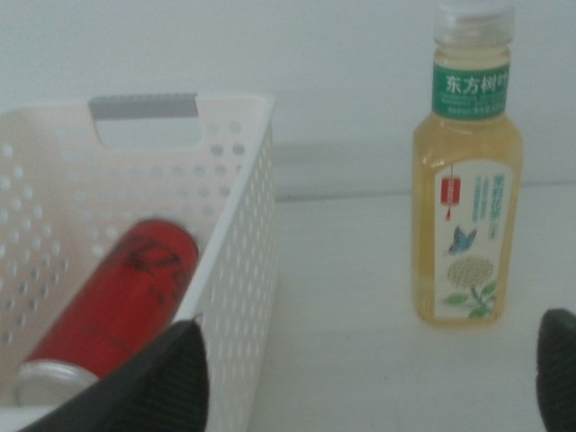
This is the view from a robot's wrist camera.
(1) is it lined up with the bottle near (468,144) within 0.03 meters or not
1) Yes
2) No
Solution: 2
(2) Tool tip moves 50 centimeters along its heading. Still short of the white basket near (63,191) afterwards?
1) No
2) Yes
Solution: 1
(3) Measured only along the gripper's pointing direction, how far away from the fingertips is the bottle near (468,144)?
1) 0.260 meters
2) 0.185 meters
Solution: 2
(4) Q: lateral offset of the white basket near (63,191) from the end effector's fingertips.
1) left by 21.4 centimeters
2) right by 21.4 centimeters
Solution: 1
